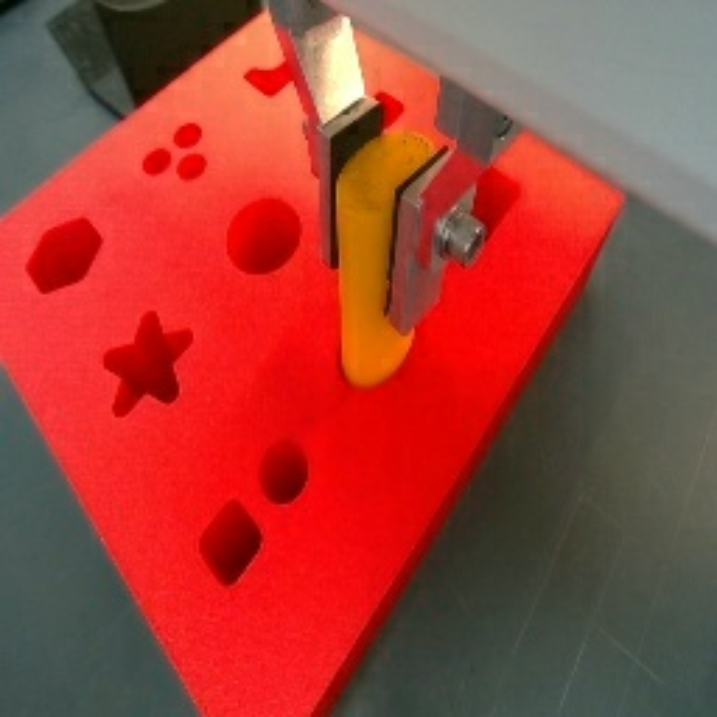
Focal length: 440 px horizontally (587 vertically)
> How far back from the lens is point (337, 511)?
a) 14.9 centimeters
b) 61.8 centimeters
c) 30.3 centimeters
a
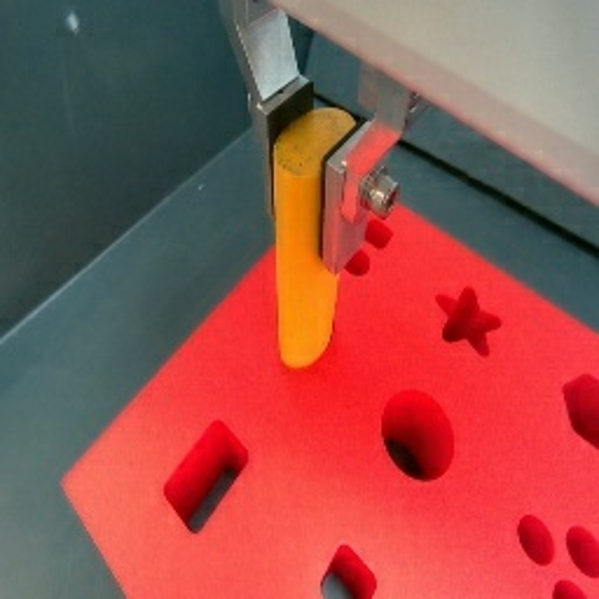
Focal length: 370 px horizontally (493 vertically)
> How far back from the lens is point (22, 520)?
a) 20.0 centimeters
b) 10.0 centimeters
a
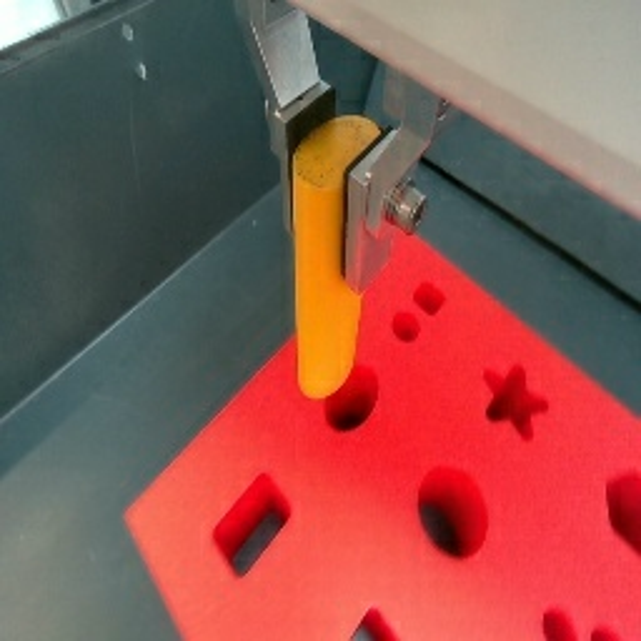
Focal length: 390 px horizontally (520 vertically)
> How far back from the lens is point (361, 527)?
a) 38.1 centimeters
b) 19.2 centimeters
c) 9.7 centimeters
b
